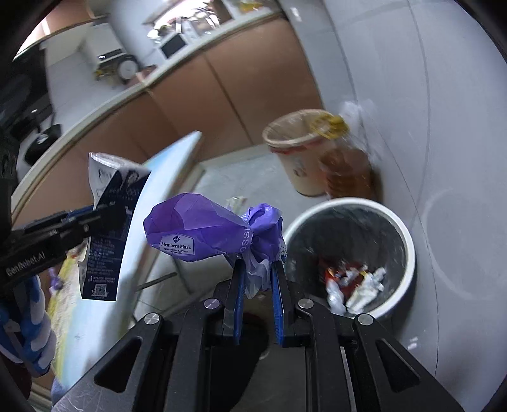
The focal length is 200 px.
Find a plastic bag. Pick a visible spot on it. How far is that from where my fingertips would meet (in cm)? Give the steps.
Where the fingertips would meet: at (259, 270), depth ≈ 12.9 cm
Plastic bag: at (187, 226), depth ≈ 9.8 cm
Ahead = object depth - fingertip depth = 9.8 - 12.9 = -3.1 cm
Right of the fingertips ≈ -3.8 cm
Down from the fingertips ≈ -3.1 cm
Straight-line distance = sqrt(ahead^2 + right^2 + down^2) = sqrt((-3.1)^2 + (-3.8)^2 + (-3.1)^2) = 5.8 cm
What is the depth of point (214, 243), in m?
0.103
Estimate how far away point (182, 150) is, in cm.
37.9
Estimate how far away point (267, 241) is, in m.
0.118
